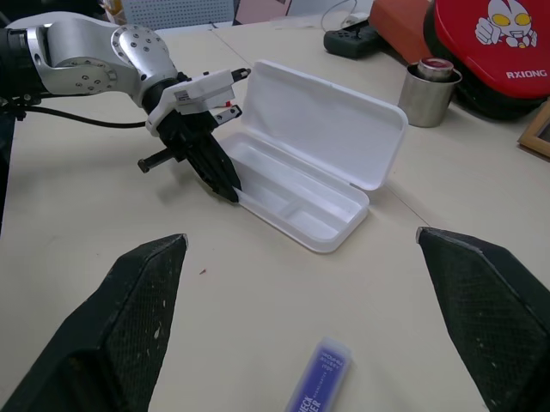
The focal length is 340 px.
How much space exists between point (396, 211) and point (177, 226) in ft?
0.739

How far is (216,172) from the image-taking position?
1.134 feet

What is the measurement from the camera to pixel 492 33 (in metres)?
0.482

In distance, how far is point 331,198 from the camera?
1.197 feet

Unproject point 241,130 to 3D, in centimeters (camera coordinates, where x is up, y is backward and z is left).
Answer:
(10.2, -45.4, 3.9)

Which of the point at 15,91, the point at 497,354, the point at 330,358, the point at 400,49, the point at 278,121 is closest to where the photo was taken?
the point at 497,354

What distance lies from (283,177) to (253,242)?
4.03 inches

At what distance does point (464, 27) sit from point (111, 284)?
1.938 ft

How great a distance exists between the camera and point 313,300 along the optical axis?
277mm

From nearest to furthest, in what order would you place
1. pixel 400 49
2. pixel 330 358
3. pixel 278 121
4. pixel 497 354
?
pixel 497 354 → pixel 330 358 → pixel 278 121 → pixel 400 49

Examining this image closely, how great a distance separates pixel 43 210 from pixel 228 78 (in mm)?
231

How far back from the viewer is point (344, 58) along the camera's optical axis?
2.195ft

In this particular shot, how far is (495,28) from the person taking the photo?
0.483m

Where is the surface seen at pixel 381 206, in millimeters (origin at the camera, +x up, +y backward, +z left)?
(1, -361, -118)

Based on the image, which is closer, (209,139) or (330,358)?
(330,358)

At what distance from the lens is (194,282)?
284 mm

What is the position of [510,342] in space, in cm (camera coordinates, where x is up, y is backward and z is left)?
(-2.6, -6.4, -4.6)

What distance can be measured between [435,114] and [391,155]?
199mm

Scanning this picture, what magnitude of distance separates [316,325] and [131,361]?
0.707 feet

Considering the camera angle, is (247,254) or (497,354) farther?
(247,254)

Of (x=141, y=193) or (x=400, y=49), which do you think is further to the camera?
(x=400, y=49)

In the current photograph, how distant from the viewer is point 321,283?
289 mm

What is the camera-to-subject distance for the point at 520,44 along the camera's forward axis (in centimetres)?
47.8
